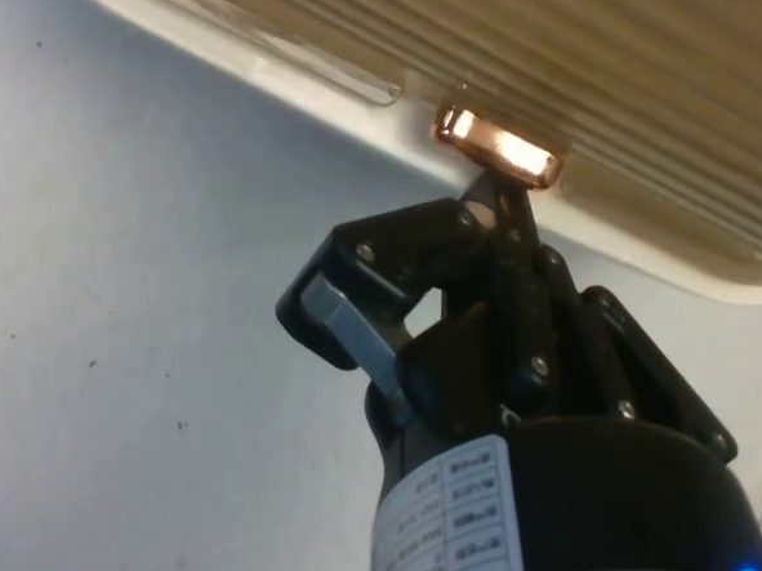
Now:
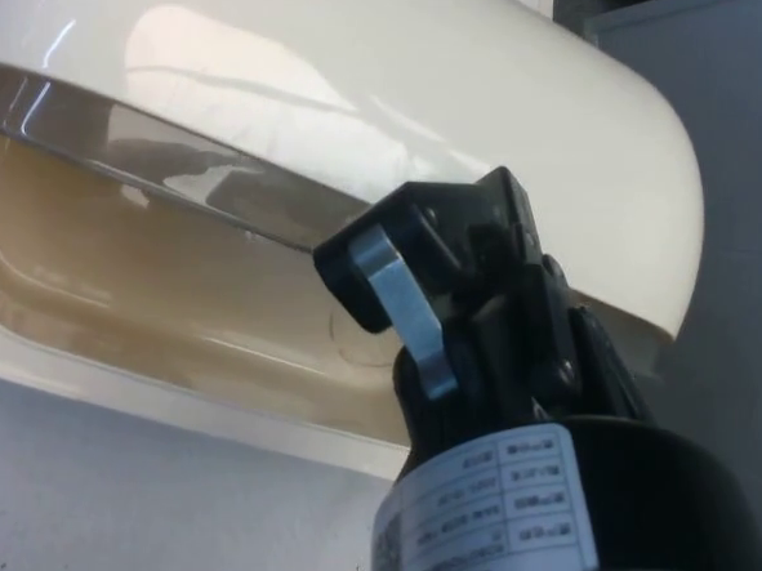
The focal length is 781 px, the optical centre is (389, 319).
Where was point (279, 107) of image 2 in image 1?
out of view
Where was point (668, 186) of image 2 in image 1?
out of view
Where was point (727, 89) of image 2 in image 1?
out of view
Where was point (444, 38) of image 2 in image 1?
out of view
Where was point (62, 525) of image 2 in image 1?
[165, 323]
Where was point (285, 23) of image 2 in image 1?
out of view
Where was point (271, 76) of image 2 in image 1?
out of view
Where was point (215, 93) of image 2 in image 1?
out of view
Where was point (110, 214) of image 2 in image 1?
out of view
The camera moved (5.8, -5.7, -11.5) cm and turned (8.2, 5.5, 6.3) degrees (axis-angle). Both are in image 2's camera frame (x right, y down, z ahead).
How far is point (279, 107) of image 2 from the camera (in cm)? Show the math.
Match in image 1: out of view, so can't triangulate
Estimated depth ~ 24.0 cm
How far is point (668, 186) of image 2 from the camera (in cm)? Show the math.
Match in image 1: out of view, so can't triangulate
Estimated depth ~ 30.9 cm
